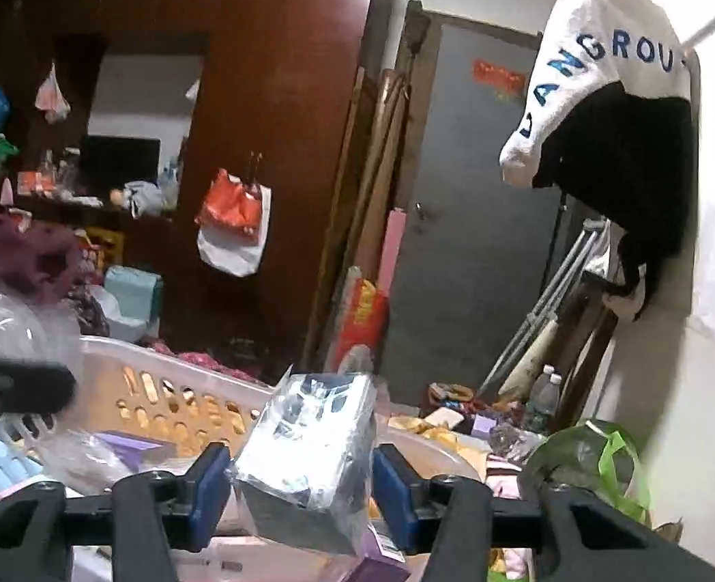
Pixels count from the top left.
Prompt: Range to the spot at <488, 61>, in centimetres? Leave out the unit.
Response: 237

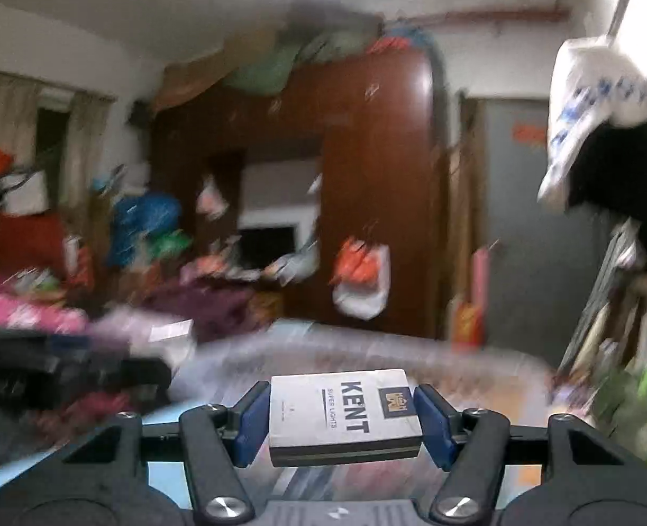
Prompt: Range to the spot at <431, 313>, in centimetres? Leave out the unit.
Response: 237

